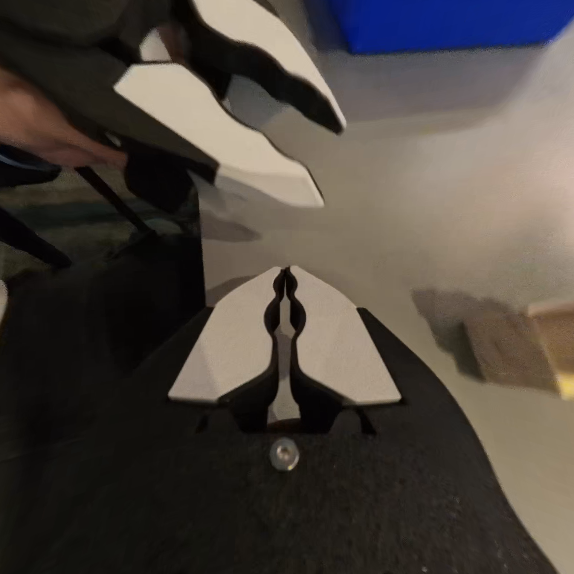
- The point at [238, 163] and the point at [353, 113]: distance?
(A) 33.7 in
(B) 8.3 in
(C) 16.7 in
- (B)
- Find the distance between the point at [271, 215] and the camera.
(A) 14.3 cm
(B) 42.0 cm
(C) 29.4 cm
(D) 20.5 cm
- (D)
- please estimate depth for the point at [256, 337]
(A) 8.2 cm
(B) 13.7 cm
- (A)
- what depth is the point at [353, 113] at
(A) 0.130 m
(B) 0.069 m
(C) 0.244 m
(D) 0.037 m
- (C)
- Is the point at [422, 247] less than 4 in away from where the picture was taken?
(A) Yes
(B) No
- (B)
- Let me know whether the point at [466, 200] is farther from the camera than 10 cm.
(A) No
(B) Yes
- (B)
